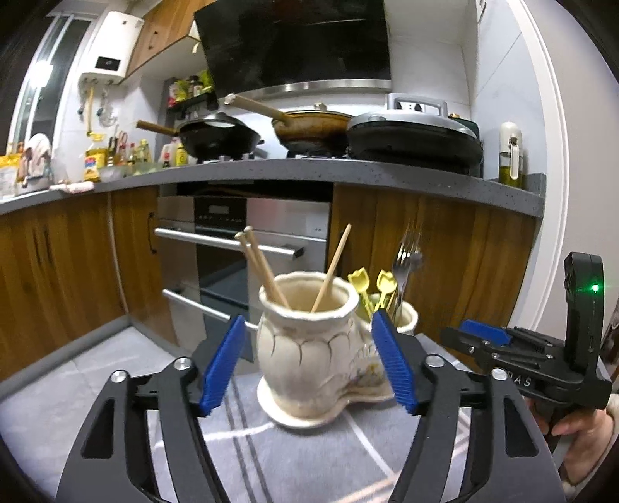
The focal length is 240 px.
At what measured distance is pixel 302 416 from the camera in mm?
207

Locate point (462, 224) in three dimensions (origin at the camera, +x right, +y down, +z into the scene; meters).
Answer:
(0.290, -0.060, 0.385)

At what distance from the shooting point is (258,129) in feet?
3.500

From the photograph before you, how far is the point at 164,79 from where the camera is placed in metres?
1.058

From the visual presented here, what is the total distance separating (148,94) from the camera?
1.037 m

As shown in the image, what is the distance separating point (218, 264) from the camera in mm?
622

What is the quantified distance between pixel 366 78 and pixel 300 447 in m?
1.135

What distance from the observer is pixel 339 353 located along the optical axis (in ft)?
0.600

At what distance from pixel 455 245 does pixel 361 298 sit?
10.42 inches

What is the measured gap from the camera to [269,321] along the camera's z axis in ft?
0.612

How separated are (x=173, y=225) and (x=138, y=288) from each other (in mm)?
461

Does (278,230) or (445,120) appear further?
(278,230)

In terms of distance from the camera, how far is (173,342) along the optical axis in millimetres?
855

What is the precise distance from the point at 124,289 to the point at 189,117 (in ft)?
3.520

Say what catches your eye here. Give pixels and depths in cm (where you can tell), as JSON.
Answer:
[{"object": "grey countertop", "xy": [310, 174], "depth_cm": 44.2}, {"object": "grey striped cloth", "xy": [310, 457], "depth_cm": 17.5}, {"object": "steel oven", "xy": [235, 248]}]

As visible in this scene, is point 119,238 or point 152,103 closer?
point 119,238

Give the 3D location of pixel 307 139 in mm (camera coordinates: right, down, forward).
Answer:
(-6, -346, 650)

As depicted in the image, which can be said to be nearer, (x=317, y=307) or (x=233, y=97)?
(x=317, y=307)
